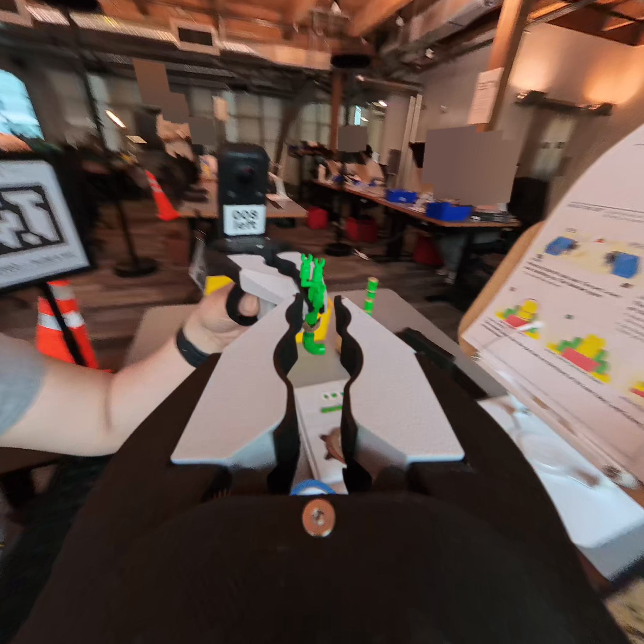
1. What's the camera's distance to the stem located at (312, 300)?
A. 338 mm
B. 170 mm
B
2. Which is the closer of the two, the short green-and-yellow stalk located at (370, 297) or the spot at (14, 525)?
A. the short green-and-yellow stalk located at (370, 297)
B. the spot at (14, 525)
B
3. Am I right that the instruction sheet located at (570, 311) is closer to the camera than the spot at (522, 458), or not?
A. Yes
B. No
B
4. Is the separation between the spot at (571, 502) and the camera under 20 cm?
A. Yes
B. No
B
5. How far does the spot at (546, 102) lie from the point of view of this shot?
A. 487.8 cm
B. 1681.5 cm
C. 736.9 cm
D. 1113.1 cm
A
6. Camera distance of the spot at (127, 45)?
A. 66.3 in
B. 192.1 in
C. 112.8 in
B
